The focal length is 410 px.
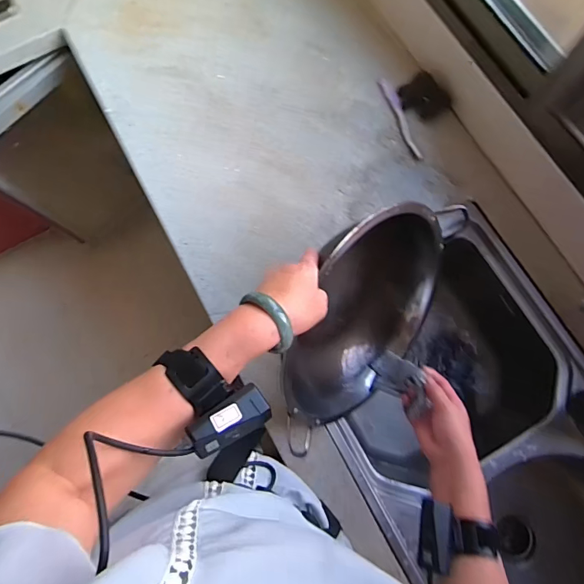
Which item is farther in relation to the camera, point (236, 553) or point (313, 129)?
point (313, 129)

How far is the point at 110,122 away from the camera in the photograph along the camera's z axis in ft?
2.558

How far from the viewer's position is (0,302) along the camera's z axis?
157.5 cm

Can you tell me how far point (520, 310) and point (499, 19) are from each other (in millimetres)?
475

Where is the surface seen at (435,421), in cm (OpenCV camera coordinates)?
(19.4, 17.4, 56.5)

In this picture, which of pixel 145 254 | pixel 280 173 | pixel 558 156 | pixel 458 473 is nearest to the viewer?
pixel 458 473

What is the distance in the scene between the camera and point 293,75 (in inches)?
32.36

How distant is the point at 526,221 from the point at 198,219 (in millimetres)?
599

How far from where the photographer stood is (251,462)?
1.622ft

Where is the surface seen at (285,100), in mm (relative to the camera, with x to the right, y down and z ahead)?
(-12, -384, 812)

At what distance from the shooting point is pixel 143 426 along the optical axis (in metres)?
0.344

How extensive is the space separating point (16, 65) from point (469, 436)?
1098 millimetres

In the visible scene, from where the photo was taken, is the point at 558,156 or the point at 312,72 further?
the point at 312,72

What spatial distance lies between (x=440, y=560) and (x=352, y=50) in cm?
85.7

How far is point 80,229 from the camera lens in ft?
4.970

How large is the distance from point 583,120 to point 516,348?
403 millimetres

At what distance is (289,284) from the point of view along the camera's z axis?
0.432 meters

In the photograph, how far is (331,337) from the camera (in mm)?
725

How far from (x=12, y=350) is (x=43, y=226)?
0.530 meters

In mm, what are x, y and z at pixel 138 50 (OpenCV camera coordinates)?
(-312, -491, 825)

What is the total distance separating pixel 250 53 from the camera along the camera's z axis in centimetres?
82.9

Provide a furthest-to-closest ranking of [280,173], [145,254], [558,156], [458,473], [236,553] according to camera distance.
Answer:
[145,254] > [280,173] > [558,156] > [458,473] > [236,553]

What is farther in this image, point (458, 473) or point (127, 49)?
point (127, 49)
